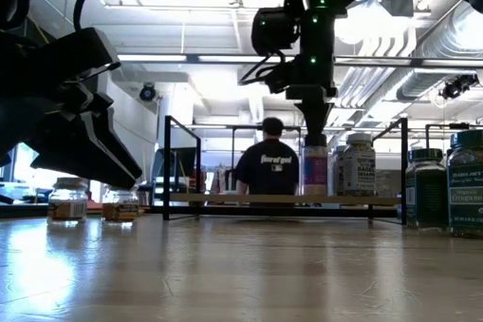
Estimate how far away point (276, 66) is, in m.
0.492
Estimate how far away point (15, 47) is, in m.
0.253
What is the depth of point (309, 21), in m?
0.476
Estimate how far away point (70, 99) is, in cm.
29.8
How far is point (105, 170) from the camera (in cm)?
27.9
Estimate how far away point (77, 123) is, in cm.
24.6
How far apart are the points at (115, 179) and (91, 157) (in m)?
0.028
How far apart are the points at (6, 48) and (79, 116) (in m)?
0.077
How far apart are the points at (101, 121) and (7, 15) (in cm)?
10.7
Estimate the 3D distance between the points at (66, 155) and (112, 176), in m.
0.039
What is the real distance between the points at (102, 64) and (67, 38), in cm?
3.0
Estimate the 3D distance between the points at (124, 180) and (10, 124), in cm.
10.4
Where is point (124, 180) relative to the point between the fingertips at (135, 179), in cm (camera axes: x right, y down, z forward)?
0.0, 0.1, -2.3
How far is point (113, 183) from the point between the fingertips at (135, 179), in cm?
2.8
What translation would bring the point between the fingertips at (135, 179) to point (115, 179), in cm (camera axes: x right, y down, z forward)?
-0.6, -0.1, -2.7
